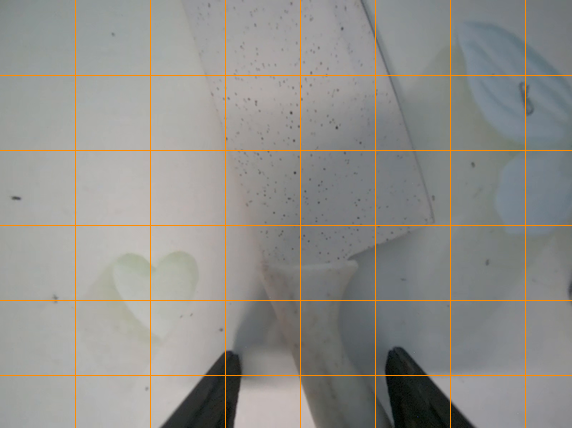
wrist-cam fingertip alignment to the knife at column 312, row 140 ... right 0.3 centimetres, up 7.0 centimetres
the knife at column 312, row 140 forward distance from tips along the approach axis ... 4.0 centimetres
